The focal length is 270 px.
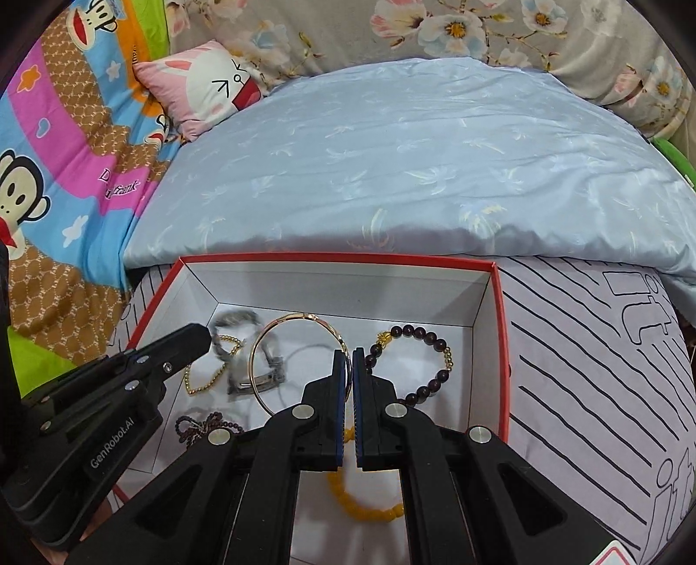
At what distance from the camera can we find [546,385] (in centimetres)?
13.3

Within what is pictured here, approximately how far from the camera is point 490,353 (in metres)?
0.116

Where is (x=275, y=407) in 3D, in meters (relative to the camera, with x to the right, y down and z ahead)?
(-0.050, 0.078, 0.167)

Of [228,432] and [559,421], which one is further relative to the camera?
[559,421]

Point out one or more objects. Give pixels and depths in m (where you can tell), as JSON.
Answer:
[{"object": "bright cartoon sheet", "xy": [65, 152]}, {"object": "thin gold bangle", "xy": [287, 319]}, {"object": "watch", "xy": [243, 347], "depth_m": 0.201}, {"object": "box", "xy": [339, 258], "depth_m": 0.153}, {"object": "dark bead bracelet", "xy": [417, 347]}]

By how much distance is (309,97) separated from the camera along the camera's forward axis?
0.538m

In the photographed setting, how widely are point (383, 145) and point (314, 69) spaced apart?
711 millimetres

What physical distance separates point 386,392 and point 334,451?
3.2cm

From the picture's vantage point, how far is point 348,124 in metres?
0.355

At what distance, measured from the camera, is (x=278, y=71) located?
0.682 meters

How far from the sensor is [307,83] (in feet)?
2.009

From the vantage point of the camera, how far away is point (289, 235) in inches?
8.61

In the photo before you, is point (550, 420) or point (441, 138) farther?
point (441, 138)

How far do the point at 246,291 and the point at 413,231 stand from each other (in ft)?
0.448

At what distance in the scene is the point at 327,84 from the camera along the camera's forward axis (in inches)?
23.58

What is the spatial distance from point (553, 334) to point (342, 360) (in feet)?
0.507

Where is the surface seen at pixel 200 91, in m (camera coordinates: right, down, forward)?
(-0.416, -0.565, 0.509)

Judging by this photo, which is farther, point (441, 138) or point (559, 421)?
point (441, 138)
